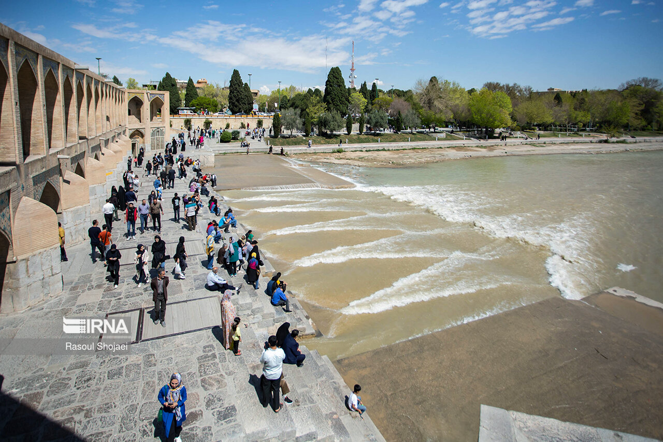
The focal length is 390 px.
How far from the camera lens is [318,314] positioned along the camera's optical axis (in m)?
9.19

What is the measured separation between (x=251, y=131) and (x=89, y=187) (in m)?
38.5

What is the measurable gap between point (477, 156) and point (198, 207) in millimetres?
40365

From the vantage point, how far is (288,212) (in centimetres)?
1744

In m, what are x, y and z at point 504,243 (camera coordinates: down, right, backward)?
(0.84, 6.51, -14.70)

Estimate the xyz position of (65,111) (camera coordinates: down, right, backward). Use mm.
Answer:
(-3924, -9522, -13938)

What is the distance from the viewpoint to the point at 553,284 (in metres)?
11.4

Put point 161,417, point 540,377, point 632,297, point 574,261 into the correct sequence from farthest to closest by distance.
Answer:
point 574,261 → point 632,297 → point 540,377 → point 161,417

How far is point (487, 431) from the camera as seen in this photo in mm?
5980

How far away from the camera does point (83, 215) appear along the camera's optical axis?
11.5m

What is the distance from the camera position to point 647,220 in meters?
19.0

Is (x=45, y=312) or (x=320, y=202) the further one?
(x=320, y=202)

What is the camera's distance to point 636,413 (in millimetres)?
6633

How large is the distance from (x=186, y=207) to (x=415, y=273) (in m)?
7.57

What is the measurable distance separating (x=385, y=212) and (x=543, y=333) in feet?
33.6

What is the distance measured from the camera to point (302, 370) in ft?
20.7

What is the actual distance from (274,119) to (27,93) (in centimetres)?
3553

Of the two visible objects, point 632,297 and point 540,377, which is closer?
point 540,377

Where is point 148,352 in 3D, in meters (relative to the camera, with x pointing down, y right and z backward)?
(2.13, -2.96, -6.32)

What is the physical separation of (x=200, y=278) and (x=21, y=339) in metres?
3.43

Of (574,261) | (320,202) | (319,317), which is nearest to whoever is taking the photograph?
(319,317)

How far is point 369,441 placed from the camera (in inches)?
200

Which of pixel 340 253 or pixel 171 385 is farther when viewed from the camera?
pixel 340 253
